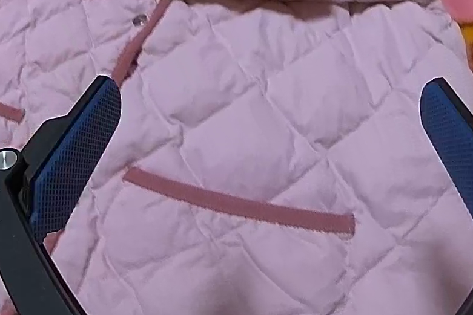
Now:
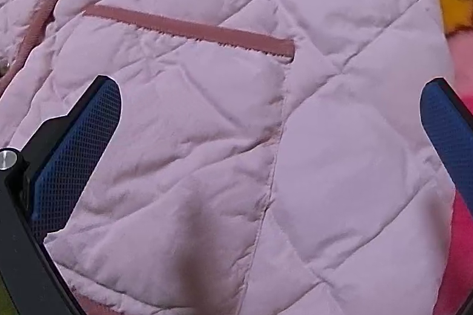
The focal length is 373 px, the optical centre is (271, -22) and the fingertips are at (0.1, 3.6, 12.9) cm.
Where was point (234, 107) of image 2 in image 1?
[303, 290]
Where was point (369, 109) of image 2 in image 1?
[426, 278]
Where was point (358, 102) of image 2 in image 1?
[416, 272]
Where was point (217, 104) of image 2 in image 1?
[285, 287]
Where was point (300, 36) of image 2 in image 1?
[360, 209]
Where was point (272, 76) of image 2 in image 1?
[338, 258]
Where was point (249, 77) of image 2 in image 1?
[315, 261]
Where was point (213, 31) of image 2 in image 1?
[273, 210]
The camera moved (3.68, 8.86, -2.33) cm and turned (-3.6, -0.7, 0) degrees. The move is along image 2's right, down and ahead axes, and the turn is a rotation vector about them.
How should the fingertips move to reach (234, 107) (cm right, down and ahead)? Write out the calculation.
Match in image 1: (303, 290)
Lens distortion: too large to triangulate
Depth ≈ 17.6 cm
Right of the camera ≈ -1.8 cm
Down from the camera ≈ 6.4 cm
From the fingertips = (right, down, depth) − fingertips = (-1.8, 6.4, 17.6) − (0.1, 3.6, 12.9) = (-1.9, 2.8, 4.7) cm
Between the fingers? no
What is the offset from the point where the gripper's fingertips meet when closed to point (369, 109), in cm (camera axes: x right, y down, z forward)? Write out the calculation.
Match in image 1: (426, 278)
Lens distortion: too large to triangulate
Depth ≈ 17.2 cm
Right of the camera ≈ 4.9 cm
Down from the camera ≈ 6.5 cm
From the fingertips = (right, down, depth) − fingertips = (4.9, 6.5, 17.2) − (0.1, 3.6, 12.9) = (4.8, 2.9, 4.3) cm
Between the fingers? no
